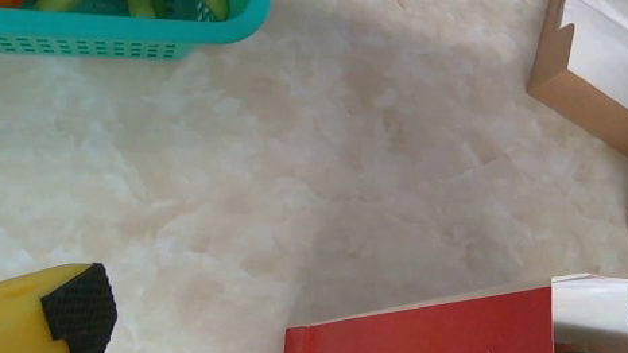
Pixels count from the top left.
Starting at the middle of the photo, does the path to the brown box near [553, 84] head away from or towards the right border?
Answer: towards
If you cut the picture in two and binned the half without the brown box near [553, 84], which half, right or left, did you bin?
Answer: left
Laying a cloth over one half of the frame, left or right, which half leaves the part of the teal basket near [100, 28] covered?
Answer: left
